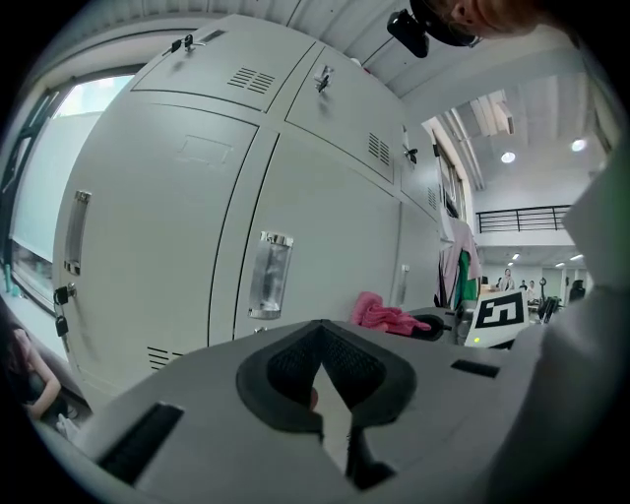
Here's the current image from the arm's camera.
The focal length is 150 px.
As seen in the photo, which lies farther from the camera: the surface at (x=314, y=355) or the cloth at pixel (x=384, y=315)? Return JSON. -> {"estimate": "cloth at pixel (x=384, y=315)"}
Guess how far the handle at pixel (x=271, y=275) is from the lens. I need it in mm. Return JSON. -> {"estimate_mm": 180}
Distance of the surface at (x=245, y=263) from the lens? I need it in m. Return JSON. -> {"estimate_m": 0.165}
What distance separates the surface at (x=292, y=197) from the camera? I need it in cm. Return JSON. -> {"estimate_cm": 19.2}
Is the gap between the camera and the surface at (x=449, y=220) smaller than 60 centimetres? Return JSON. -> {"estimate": false}
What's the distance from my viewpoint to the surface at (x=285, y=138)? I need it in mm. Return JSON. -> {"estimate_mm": 185}
